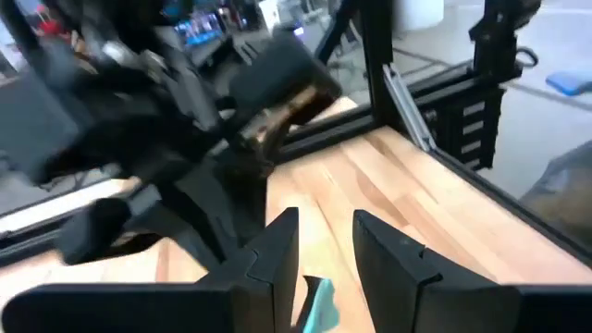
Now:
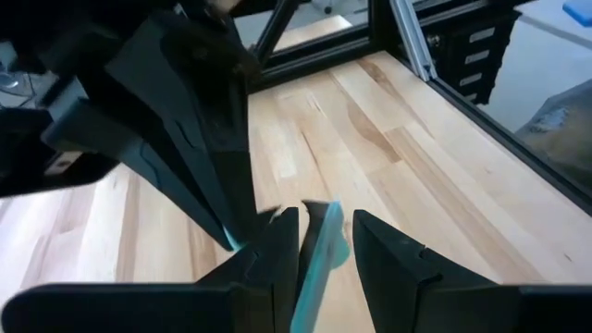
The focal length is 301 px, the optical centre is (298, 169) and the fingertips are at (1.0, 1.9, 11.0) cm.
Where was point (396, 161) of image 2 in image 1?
[404, 225]
